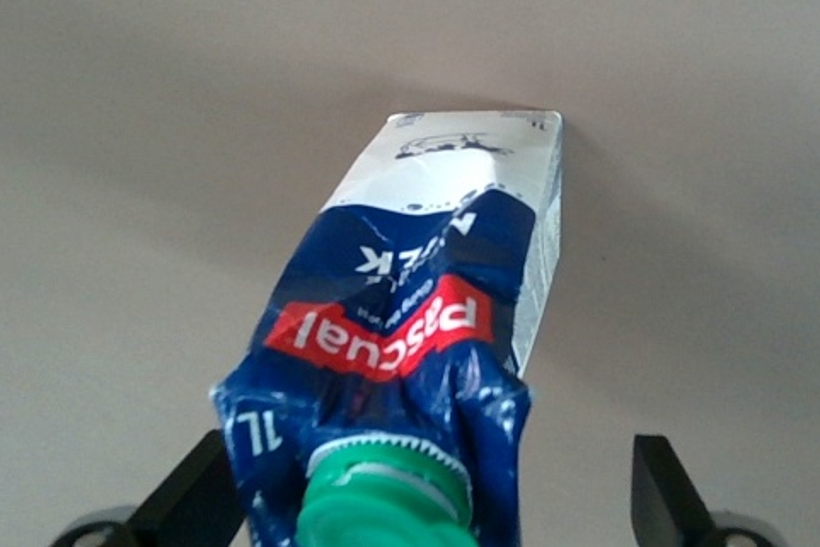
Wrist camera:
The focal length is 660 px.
lateral offset of the green cap from the gripper fingers, in cm? Format: JSON Positive means right. -> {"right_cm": -0.6}
Depth estimate for the green cap, please. Answer in cm. Format: JSON -> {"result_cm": 10.9}
